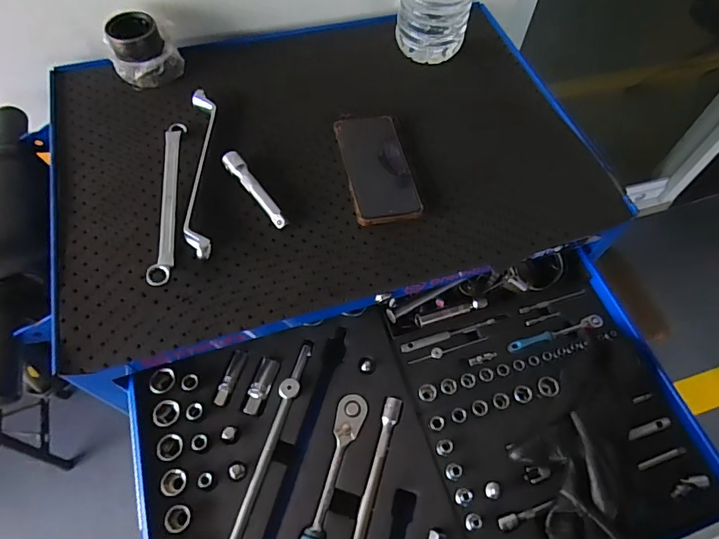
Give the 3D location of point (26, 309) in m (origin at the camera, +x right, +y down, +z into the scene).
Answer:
(-0.376, 0.045, 0.537)

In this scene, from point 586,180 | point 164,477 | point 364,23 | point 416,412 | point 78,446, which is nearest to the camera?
point 164,477

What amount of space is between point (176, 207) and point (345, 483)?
357 mm

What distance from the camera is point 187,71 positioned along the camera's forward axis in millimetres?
658

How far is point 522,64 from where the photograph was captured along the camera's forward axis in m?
0.712

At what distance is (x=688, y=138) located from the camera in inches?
60.85

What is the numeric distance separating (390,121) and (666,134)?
1.844 metres

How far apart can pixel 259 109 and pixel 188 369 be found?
344 mm

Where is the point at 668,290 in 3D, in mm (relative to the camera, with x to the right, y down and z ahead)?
(1213, 84, 1820)

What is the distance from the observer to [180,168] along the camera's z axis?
57.9cm

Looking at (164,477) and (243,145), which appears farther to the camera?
(243,145)

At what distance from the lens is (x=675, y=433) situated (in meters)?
0.527

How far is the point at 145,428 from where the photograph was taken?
1.614 ft

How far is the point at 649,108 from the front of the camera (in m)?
1.934

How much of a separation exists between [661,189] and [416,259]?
151.8 cm

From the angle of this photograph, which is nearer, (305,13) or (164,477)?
(164,477)

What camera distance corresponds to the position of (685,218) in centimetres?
186.4

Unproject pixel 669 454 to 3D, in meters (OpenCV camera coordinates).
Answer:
(0.342, 0.205, 0.512)

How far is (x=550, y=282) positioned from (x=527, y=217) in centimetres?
10.3

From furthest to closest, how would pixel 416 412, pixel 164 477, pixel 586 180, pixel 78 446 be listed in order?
1. pixel 78 446
2. pixel 586 180
3. pixel 416 412
4. pixel 164 477

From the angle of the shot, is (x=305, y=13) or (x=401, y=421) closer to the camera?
(x=401, y=421)

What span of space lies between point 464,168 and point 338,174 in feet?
0.548

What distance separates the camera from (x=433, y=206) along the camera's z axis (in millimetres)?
571
